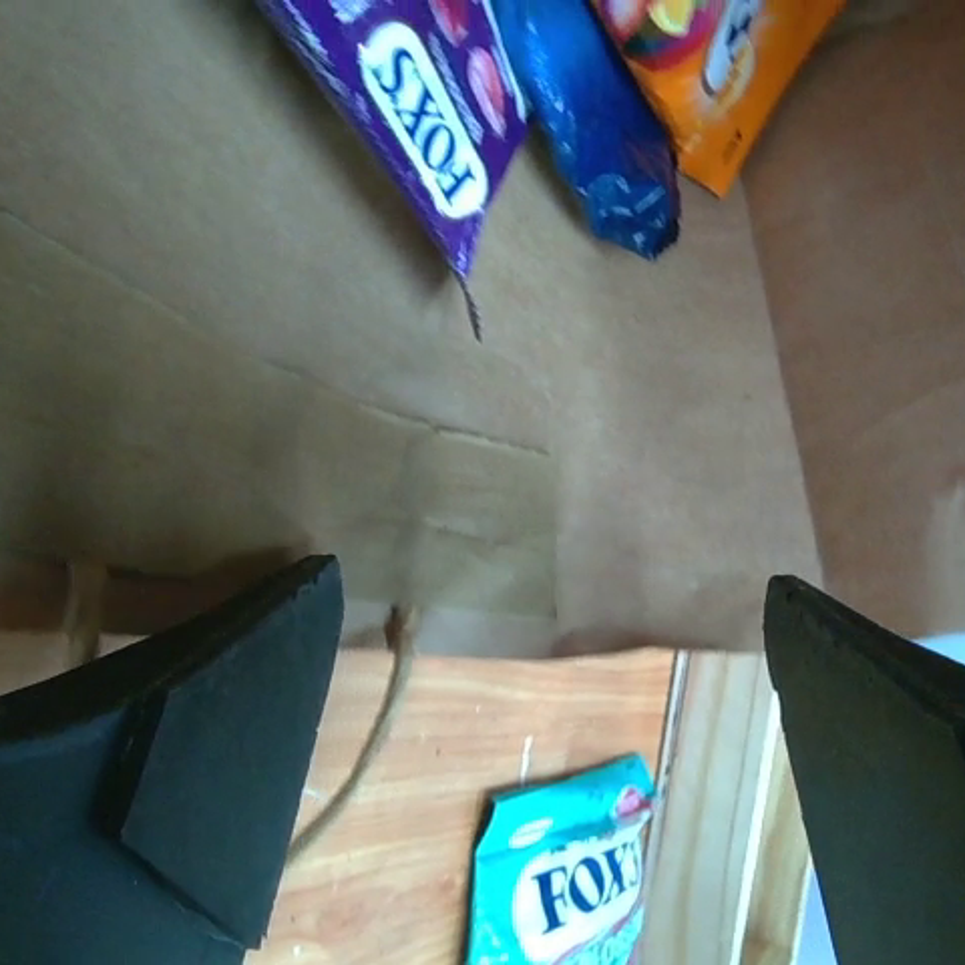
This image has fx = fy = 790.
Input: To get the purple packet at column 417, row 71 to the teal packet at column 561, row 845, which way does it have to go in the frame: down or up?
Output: down
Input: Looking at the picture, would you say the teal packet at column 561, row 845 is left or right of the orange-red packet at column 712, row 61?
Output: left
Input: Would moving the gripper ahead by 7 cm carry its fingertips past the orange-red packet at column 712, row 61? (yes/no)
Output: no
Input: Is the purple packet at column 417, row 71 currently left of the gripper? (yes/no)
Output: yes
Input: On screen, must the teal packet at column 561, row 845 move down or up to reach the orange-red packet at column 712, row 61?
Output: up
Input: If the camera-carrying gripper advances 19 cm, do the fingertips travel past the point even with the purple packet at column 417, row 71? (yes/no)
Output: yes
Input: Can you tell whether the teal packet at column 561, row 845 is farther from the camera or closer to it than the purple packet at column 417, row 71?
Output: farther
